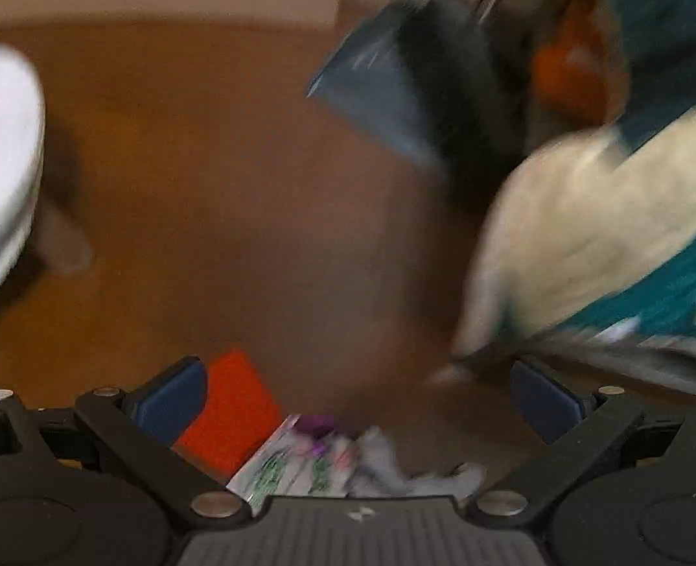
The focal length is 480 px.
[request] camera to the point at x=90, y=258 distance pls
Give it in inches.
[reply] Somewhere near 18.4 inches.
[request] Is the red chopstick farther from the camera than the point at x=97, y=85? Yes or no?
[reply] I can't tell, because I don't see any red chopstick.
[request] i need the depth for the point at x=539, y=61
Give it in inches.
[reply] Depth: 19.0 inches.
[request] What's the depth to the orange paper, in inches?
[reply] Roughly 16.5 inches.
